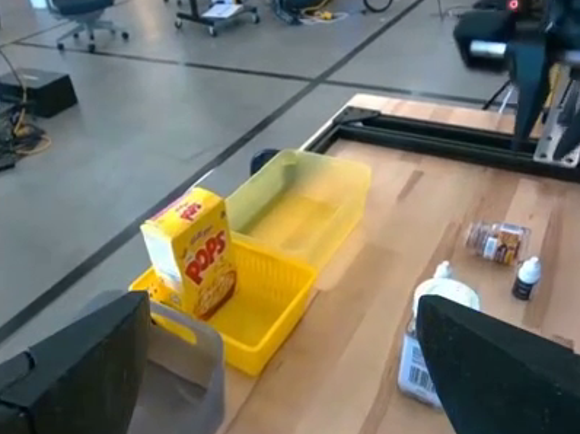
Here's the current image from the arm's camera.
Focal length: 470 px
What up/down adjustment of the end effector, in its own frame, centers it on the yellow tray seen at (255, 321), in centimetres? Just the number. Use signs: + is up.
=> -20
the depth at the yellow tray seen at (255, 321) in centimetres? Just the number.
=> 48
